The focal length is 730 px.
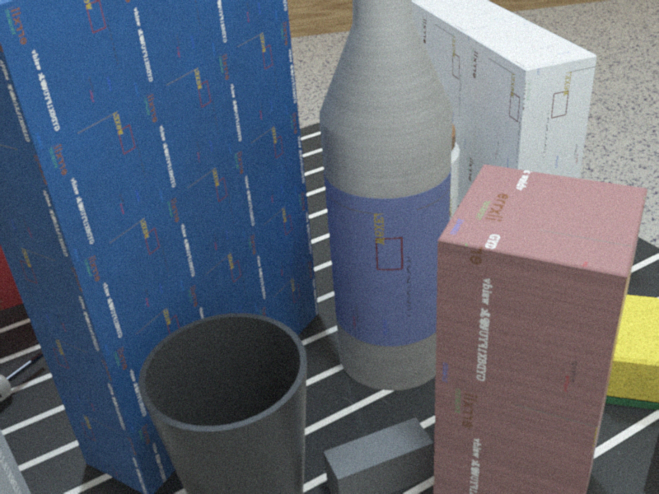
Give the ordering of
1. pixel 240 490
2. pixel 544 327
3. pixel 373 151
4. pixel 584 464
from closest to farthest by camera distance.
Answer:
1. pixel 544 327
2. pixel 584 464
3. pixel 240 490
4. pixel 373 151

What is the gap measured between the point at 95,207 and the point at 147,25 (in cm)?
8.8

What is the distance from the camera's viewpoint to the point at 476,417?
344 millimetres

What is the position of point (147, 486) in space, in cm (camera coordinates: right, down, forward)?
(-10.6, 14.0, 42.9)

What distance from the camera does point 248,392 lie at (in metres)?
0.411

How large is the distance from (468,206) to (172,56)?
0.163 metres

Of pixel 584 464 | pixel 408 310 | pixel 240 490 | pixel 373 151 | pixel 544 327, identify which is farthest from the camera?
pixel 408 310

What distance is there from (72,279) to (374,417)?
21.9 cm

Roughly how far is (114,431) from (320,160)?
0.428 m

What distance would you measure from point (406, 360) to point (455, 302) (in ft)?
0.569

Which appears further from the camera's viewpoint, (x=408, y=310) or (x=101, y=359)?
(x=408, y=310)

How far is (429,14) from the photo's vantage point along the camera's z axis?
25.25 inches

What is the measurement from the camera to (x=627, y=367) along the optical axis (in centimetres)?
44.9

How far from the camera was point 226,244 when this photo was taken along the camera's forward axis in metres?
0.438

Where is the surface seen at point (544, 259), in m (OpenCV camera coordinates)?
(0.083, 0.005, 0.282)

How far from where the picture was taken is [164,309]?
15.87 inches

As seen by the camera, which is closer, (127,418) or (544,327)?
(544,327)

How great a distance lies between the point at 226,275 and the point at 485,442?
184 millimetres

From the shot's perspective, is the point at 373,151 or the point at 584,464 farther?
the point at 373,151

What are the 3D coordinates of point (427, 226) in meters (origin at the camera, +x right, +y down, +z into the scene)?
(0.057, -0.012, 0.426)

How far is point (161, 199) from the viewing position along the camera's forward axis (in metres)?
0.379

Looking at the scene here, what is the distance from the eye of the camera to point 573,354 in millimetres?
300

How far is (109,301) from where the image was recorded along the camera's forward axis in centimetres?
36.4
